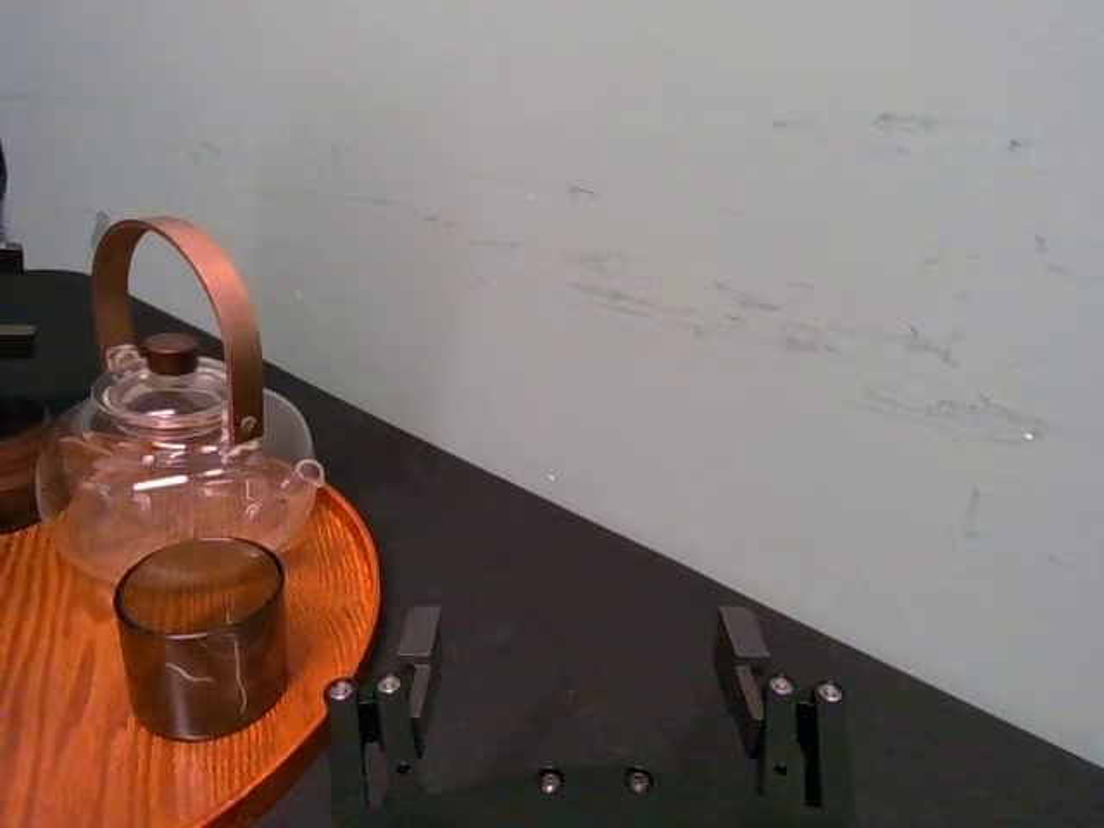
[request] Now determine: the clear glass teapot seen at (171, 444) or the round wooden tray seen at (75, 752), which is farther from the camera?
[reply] The clear glass teapot.
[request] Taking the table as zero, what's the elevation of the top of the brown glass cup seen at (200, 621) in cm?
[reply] 6.6cm.
